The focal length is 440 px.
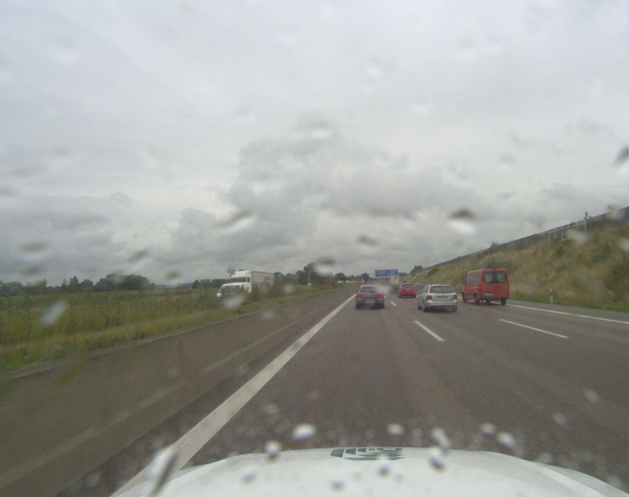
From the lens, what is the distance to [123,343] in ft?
16.0

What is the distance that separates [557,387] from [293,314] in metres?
9.61

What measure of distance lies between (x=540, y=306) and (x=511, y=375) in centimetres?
2073

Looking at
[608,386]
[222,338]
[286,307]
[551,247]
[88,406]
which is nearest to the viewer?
[88,406]

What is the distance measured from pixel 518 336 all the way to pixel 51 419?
10.9 metres

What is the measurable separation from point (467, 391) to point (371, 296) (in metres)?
18.5

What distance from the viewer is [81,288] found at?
7.27 metres

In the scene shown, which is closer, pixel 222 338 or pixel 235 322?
pixel 222 338

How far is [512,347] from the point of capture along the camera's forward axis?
9.61 m

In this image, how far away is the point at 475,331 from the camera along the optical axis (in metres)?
13.0

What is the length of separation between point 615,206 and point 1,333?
5116 cm

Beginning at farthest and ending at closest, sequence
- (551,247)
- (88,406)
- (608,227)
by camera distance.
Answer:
(551,247), (608,227), (88,406)

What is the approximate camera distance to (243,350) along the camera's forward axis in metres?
8.44

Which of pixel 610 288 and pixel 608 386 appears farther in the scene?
pixel 610 288

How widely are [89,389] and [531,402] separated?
4.90 metres

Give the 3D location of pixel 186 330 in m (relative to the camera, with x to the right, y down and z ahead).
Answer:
(-1.78, 1.16, 6.40)

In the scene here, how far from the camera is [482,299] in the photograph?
26.6 metres

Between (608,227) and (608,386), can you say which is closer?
(608,386)

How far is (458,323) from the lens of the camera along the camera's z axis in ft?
51.3

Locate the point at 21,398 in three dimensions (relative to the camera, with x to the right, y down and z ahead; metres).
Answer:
(-2.07, 1.07, 3.32)

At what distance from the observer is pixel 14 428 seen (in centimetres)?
315

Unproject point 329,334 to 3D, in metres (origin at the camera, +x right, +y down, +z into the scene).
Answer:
(0.52, 2.60, 13.27)

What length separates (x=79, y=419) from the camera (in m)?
3.80
